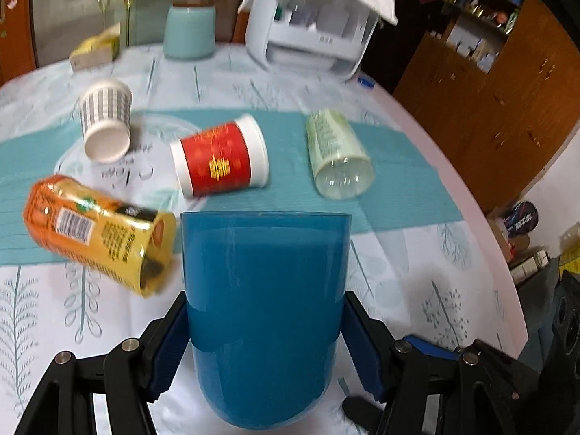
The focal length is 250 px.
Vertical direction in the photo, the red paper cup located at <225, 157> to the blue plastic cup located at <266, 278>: down.
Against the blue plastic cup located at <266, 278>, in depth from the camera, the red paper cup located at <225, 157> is farther.
